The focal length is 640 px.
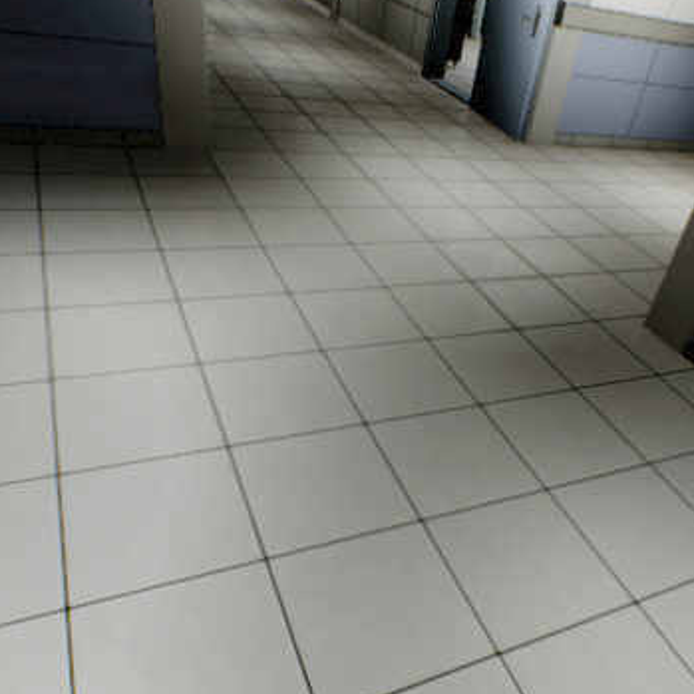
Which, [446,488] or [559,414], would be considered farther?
[559,414]

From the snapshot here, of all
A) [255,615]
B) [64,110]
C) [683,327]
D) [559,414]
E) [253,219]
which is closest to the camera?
[255,615]

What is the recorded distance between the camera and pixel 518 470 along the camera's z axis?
2.23m

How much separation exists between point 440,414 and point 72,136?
3198 mm

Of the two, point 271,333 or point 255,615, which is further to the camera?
point 271,333

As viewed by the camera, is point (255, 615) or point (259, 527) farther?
point (259, 527)

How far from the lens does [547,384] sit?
271cm

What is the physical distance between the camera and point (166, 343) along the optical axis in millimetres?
2708

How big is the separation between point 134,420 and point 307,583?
899 millimetres

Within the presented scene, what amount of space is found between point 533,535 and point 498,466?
333mm

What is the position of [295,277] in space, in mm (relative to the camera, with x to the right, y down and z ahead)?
(-232, -327, 3302)

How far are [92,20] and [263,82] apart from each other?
2.56 meters

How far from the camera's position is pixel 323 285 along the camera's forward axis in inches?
128

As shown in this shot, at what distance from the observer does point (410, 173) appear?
4871 millimetres

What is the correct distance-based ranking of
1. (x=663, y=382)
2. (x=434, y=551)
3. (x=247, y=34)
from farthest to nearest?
(x=247, y=34) → (x=663, y=382) → (x=434, y=551)

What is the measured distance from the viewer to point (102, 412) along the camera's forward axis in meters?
2.32

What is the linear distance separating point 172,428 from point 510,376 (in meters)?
1.40

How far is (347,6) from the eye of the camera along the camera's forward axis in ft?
32.3

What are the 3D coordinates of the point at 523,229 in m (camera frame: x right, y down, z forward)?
(1.20, -0.77, 4.23)

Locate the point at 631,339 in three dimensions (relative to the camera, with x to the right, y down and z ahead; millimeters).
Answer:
(1480, -36, 3139)

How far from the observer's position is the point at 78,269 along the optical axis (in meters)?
3.14

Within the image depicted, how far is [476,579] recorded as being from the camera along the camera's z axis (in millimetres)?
1808

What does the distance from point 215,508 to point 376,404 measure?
770 millimetres
